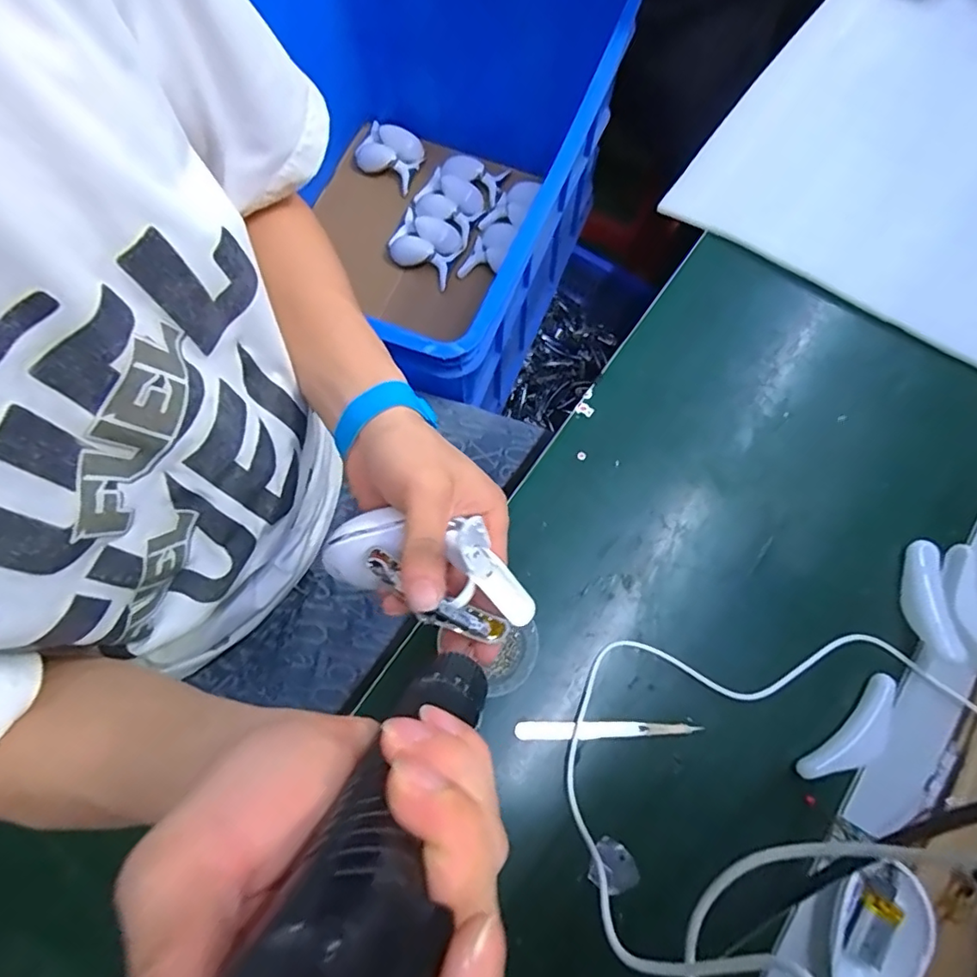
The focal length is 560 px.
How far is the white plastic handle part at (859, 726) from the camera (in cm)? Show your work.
Edges: (894, 680), (806, 780)
True size parallel to the image plane ≈ 8.9 cm
Size in pixels = √((894 − 806)² + (780 − 680)²) = 133 px
Depth = focal length × true size / size in pixels = 560 × 8.9 / 133 = 37.5 cm
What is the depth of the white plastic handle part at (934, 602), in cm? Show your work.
Edges: (914, 540), (949, 663)
True size parallel to the image plane ≈ 9.1 cm
Size in pixels = √((949 − 914)² + (663 − 540)²) = 128 px
Depth = focal length × true size / size in pixels = 560 × 9.1 / 128 = 39.8 cm
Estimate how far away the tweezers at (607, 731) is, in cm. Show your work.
Edges: (513, 731), (698, 731)
True size parallel to the image plane ≈ 12.7 cm
Size in pixels = 698 − 513 = 185 px
Depth = focal length × true size / size in pixels = 560 × 12.7 / 185 = 38.4 cm
